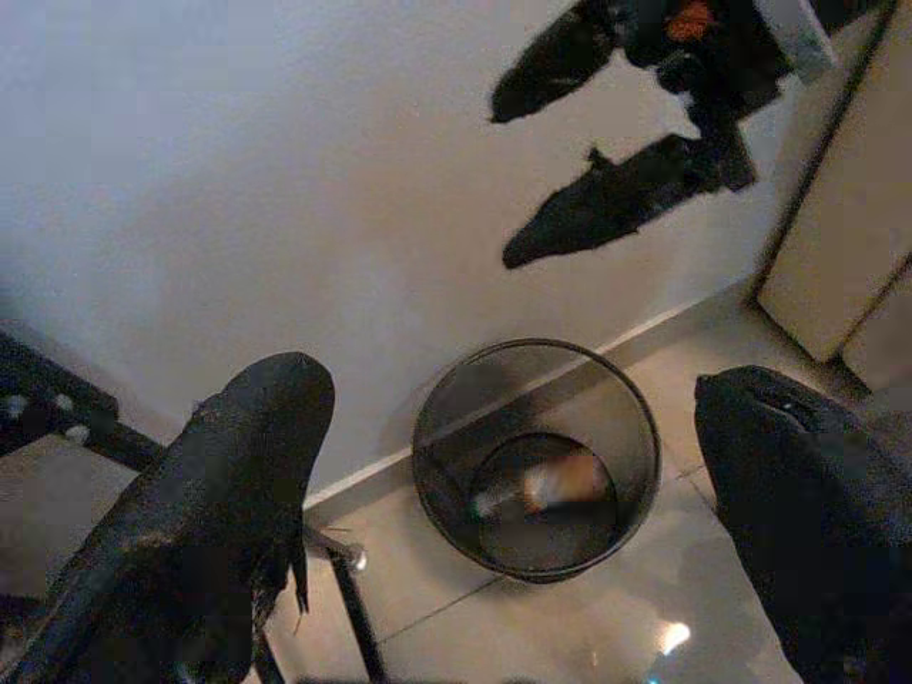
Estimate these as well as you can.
Q: How far should the jaws open to grab the bottle? I need it in inches. Round it.
A: 2 inches.
Q: Give me a length estimate for the bottle. I need it in inches. Round it.
A: 8 inches.
Q: What's the depth of the bottle in this frame? I need it in inches. Round it.
A: 33 inches.
